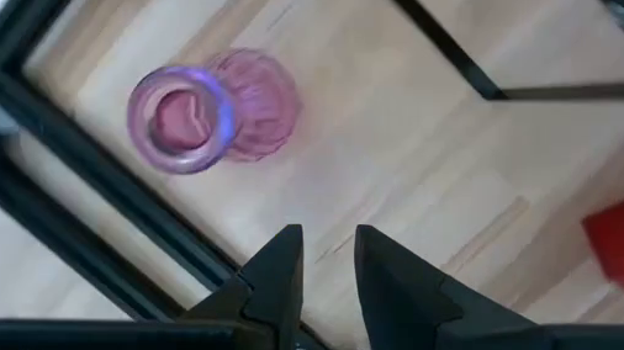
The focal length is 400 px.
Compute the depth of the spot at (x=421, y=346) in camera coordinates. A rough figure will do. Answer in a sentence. It's about 64 millimetres away.
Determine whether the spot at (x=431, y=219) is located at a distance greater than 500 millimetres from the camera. No.
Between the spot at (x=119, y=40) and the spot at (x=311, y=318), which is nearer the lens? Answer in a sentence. It looks like the spot at (x=119, y=40) is nearer.
